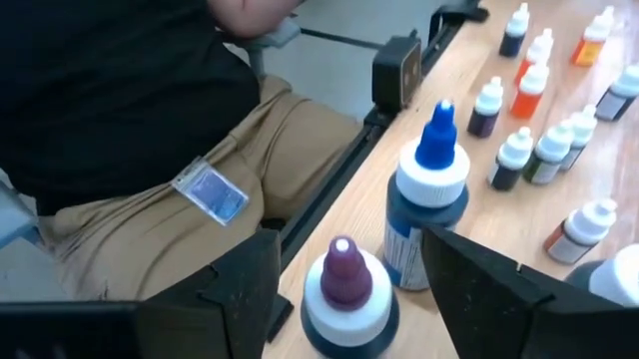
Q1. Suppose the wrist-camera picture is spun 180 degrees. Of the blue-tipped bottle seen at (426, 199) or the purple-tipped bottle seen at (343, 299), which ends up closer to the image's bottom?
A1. The blue-tipped bottle.

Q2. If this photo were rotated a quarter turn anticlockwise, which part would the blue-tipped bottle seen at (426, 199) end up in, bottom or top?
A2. Top.

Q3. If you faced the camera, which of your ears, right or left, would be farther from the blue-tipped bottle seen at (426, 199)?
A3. Right.

